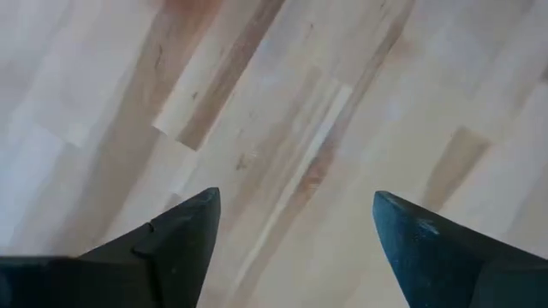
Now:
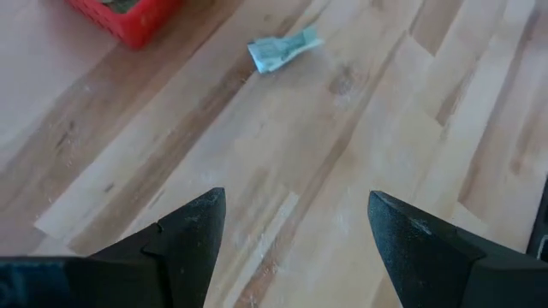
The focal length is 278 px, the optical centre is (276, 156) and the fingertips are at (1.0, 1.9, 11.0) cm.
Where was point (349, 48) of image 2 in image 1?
out of view
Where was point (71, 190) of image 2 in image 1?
[170, 99]
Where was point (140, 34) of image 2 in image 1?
out of view
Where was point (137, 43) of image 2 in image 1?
out of view
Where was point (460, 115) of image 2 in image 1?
out of view
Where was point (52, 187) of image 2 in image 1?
[158, 99]
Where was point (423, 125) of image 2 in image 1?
out of view
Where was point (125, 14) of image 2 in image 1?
out of view
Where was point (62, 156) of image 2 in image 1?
[159, 76]
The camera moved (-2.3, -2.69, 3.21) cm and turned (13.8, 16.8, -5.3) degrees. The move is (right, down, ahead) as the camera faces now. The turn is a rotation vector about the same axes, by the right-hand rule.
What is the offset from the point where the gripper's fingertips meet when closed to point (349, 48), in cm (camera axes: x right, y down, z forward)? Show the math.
In image 1: out of view, so can't triangulate
Depth by eye ≈ 25.9 cm
Right of the camera ≈ 6.9 cm
Down from the camera ≈ -10.2 cm
From the fingertips = (right, down, depth) - fingertips = (6.9, -10.2, 25.9) - (1.0, 1.9, 11.0) = (5.9, -12.1, 14.9) cm
Between the fingers? no
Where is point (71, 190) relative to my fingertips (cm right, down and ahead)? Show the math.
In image 1: (170, 99)
Lens distortion: small
Corrected for the turn = (170, 99) rotated by (-13.8, -16.8, 5.3) degrees = (70, 148)
Shift in y = 148 - 190 = -42 px
Pixels from centre = 148 - 156 = -8 px
Depth = (focal length × move down - pixels from centre × move ahead) / shift = (278 × (-2.69) - (-8) × 3.21) / (-42) = (-747.82 - (-25.68)) / (-42) = -722.14 / (-42) = 17.2 cm
Right of the camera = (x - centre x) × depth / focal length = (71 - 276) × 17.2 / 278 = -12.7 cm
Down from the camera = (y - centre y) × depth / focal length = (190 - 156) × 17.2 / 278 = 2.1 cm
From the fingertips = (right, down, depth) - fingertips = (-12.7, 2.1, 17.2) - (1.0, 1.9, 11.0) = (-13.7, 0.2, 6.2) cm
Between the fingers? no
